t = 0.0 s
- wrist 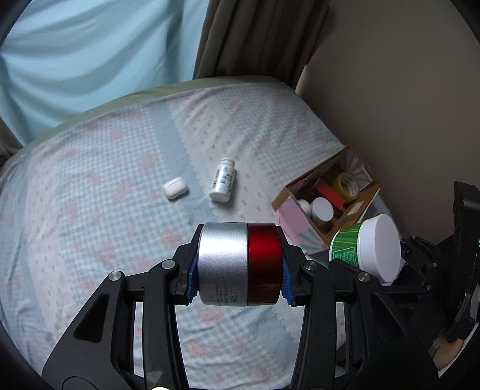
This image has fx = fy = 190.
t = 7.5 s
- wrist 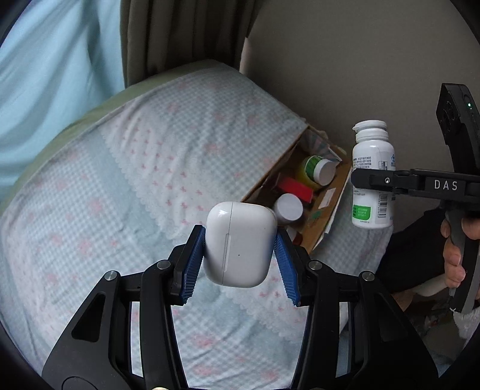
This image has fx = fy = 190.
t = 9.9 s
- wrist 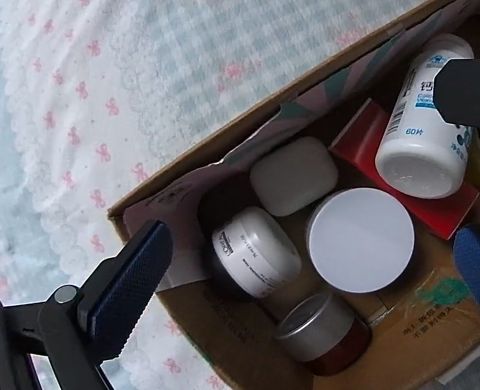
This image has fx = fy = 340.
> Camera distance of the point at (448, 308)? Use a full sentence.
The distance from the camera to the point at (448, 308) comes out to 17.1 centimeters.
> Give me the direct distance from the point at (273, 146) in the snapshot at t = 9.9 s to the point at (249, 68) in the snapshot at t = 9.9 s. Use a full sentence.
The vector from the point at (273, 146) in the snapshot at t = 9.9 s to the point at (249, 68) in the snapshot at t = 9.9 s has a length of 7.2 centimeters.
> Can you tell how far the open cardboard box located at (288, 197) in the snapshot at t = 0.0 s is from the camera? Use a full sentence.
The open cardboard box located at (288, 197) in the snapshot at t = 0.0 s is at a depth of 39.0 centimeters.
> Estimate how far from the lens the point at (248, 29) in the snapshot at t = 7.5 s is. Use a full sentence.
The point at (248, 29) in the snapshot at t = 7.5 s is at a depth of 63.7 centimeters.
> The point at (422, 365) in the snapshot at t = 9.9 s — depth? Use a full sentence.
The distance between the lens and the point at (422, 365) in the snapshot at t = 9.9 s is 15.1 centimeters.
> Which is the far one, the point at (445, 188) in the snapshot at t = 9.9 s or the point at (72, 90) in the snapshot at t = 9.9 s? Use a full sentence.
In terms of distance to the camera, between the point at (445, 188) in the snapshot at t = 9.9 s and the point at (72, 90) in the snapshot at t = 9.9 s the larger belongs to the point at (72, 90) in the snapshot at t = 9.9 s.
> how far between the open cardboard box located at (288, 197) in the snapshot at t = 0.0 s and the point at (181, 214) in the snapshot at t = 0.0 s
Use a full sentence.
The Euclidean distance from the open cardboard box located at (288, 197) in the snapshot at t = 0.0 s to the point at (181, 214) in the snapshot at t = 0.0 s measures 24.5 centimeters.
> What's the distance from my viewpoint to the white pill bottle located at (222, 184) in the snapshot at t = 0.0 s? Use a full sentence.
The distance between the lens and the white pill bottle located at (222, 184) in the snapshot at t = 0.0 s is 42.4 centimeters.
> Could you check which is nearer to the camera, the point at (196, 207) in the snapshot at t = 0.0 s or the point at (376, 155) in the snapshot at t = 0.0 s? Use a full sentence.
Looking at the point at (196, 207) in the snapshot at t = 0.0 s and the point at (376, 155) in the snapshot at t = 0.0 s, what sits nearer the lens is the point at (196, 207) in the snapshot at t = 0.0 s.
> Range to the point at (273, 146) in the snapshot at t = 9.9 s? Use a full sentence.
The point at (273, 146) in the snapshot at t = 9.9 s has a depth from the camera of 21.9 centimeters.
